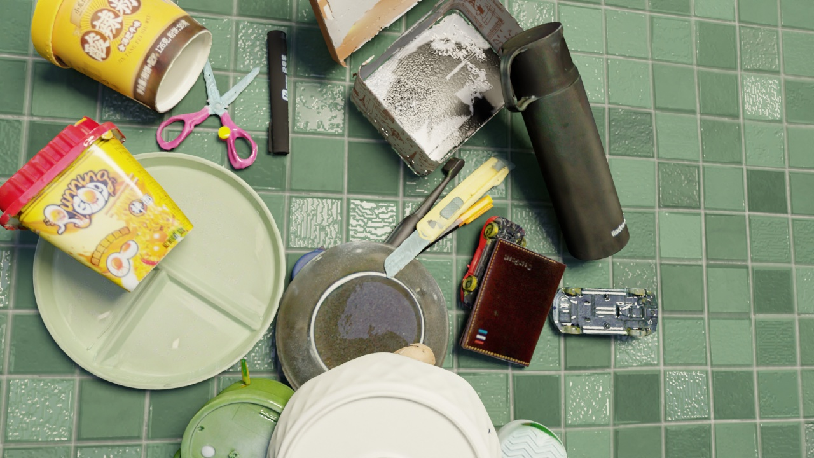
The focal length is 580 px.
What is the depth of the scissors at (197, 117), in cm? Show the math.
Edge pixels: (248, 73), (248, 167)
Real size across the line of sight ≈ 9.7 cm
Apparent size = 167 - 73 = 94 px
Depth = focal length · real size / apparent size = 580 · 9.7 / 94 = 59.9 cm
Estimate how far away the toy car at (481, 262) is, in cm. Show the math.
Edge pixels: (523, 229), (460, 301)
Real size across the line of sight ≈ 10.4 cm
Apparent size = √((523 - 460)² + (301 - 229)²) = 96 px
Depth = focal length · real size / apparent size = 580 · 10.4 / 96 = 62.8 cm
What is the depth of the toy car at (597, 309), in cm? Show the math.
Edge pixels: (550, 312), (657, 312)
Real size across the line of sight ≈ 12.0 cm
Apparent size = 657 - 550 = 107 px
Depth = focal length · real size / apparent size = 580 · 12.0 / 107 = 65.0 cm
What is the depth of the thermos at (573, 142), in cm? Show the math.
Edge pixels: (522, 31), (598, 259)
Real size across the line of sight ≈ 24.5 cm
Apparent size = √((598 - 522)² + (259 - 31)²) = 240 px
Depth = focal length · real size / apparent size = 580 · 24.5 / 240 = 59.2 cm
